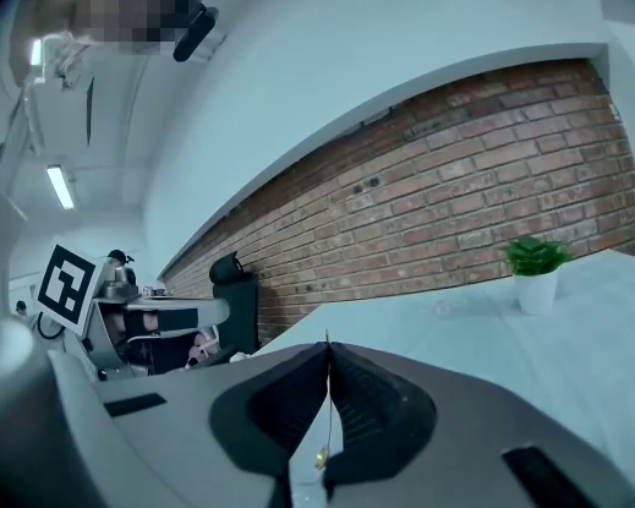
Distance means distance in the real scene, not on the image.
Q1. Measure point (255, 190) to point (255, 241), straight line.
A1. ~31.2 centimeters

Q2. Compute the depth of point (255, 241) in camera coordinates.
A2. ~109.6 centimeters

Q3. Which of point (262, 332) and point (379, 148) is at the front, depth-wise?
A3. point (379, 148)

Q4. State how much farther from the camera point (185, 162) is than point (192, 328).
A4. ~115.0 centimeters

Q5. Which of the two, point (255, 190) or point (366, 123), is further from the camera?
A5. point (255, 190)

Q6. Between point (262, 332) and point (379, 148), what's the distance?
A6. ~130.2 centimeters

